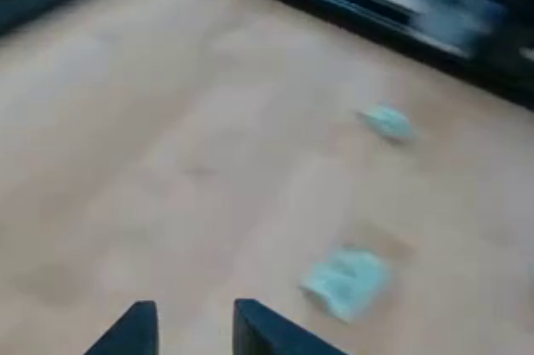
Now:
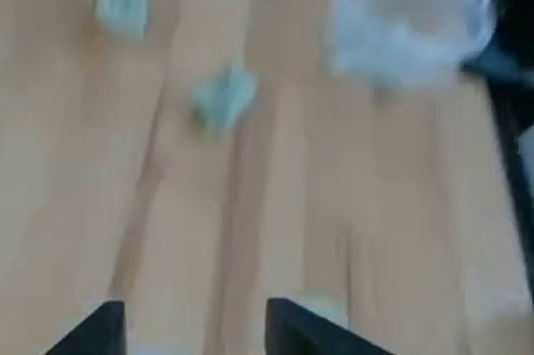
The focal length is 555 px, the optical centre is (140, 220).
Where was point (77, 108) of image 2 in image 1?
out of view
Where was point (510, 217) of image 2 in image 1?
out of view
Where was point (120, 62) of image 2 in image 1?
out of view
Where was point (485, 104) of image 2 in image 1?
out of view
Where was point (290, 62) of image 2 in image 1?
out of view
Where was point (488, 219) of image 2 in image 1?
out of view
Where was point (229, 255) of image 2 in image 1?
out of view
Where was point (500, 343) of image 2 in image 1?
out of view
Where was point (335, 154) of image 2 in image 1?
out of view
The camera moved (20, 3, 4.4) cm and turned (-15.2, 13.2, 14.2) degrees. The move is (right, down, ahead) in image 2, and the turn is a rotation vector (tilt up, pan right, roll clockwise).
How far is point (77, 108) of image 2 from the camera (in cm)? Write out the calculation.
In image 1: out of view, so can't triangulate
Depth by eye ≈ 31.2 cm
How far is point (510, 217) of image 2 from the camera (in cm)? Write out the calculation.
In image 1: out of view, so can't triangulate
Depth by eye ≈ 34.2 cm
